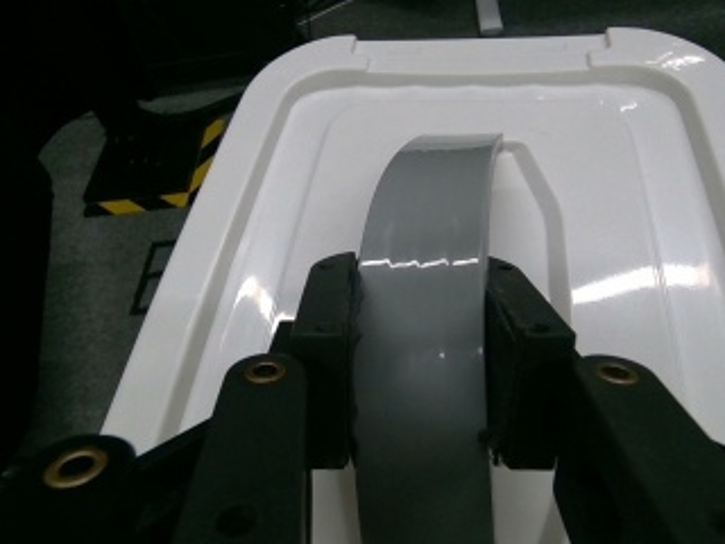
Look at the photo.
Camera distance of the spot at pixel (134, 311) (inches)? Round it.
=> ~44 inches
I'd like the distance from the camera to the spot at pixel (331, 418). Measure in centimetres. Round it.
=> ~8 centimetres
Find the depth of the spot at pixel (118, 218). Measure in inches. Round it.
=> ~51 inches
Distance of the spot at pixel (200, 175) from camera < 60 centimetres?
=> No
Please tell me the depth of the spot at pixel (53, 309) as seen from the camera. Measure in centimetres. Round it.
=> ~115 centimetres
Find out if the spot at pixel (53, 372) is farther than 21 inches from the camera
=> Yes
